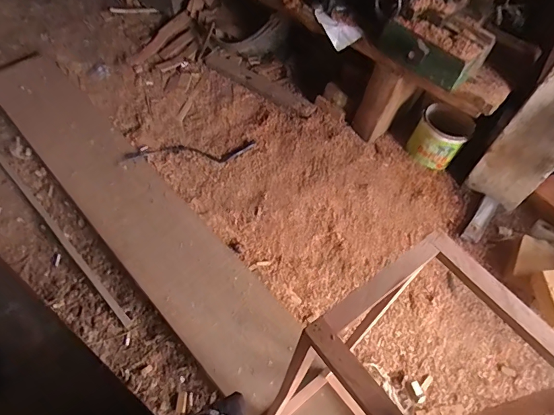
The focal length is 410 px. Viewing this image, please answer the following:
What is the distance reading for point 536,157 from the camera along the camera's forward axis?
131.5 cm

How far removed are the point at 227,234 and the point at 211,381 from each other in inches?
18.61

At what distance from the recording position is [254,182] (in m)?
1.471

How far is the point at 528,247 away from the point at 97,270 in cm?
135.4

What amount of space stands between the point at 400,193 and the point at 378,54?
0.466 m

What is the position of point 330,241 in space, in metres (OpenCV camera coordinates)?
(0.172, 0.113, 1.342)

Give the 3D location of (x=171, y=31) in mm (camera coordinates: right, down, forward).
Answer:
(-532, -879, 2069)

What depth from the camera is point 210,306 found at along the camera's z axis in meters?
1.136

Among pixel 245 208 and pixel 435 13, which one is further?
pixel 245 208

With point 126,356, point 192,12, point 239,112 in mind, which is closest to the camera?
point 126,356

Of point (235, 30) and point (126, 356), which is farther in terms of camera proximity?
point (235, 30)

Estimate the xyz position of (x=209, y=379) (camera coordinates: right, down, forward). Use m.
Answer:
(-0.177, 0.453, 1.046)

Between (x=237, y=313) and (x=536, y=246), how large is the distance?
0.959m

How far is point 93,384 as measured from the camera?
66.6 centimetres

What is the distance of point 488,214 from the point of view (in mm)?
1413

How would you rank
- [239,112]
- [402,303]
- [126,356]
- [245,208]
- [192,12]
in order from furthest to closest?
[192,12]
[239,112]
[245,208]
[402,303]
[126,356]

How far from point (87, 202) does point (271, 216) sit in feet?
2.081

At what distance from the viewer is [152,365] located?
3.551ft

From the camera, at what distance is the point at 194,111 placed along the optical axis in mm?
1713

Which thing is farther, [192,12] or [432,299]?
[192,12]

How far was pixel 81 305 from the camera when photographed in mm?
1185

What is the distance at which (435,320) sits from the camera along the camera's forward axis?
1.235 metres

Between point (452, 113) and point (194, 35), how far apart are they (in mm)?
1245
